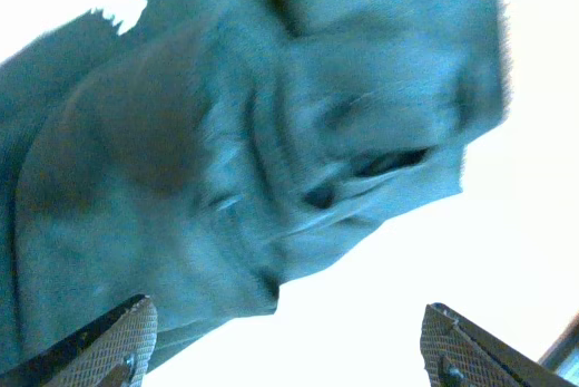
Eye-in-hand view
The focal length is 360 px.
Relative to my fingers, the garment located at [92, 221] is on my left.
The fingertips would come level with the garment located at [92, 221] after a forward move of 0.067 meters.
